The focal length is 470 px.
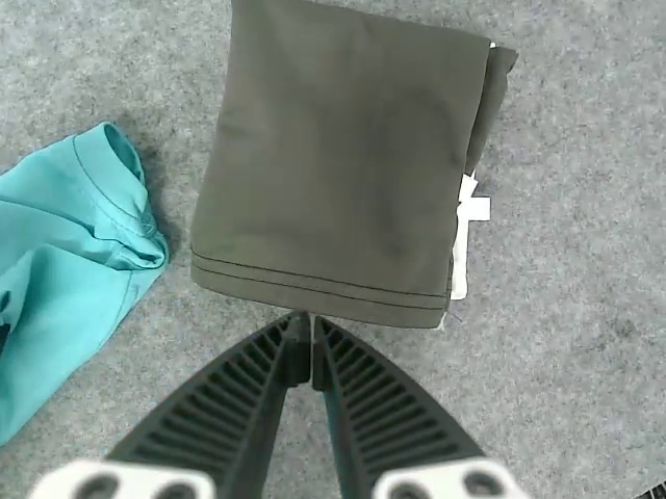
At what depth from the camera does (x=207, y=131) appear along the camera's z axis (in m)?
0.293

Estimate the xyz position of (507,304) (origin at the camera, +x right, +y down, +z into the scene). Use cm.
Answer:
(10.6, 3.5, 30.2)

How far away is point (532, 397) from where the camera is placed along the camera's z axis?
0.302 m

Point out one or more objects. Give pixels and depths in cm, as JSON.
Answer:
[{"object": "folded dark olive shirt", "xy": [342, 156], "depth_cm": 25.6}, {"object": "white garment", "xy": [464, 225], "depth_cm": 27.4}]

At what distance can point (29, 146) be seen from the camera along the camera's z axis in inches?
11.29

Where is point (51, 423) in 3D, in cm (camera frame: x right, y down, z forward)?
(-17.6, 10.5, 28.3)

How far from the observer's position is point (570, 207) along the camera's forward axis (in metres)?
0.305

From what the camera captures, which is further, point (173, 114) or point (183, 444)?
point (173, 114)

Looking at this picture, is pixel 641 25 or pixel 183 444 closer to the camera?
pixel 183 444

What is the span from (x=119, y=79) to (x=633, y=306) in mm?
356

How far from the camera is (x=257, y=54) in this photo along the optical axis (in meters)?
0.252

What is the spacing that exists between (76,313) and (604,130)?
1.124 ft

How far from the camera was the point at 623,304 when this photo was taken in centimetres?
30.6

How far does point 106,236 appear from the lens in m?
0.266

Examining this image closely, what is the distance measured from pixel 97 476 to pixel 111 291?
218 mm

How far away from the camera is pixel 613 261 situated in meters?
0.306

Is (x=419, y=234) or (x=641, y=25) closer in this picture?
(x=419, y=234)

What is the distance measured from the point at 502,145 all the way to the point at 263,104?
155mm
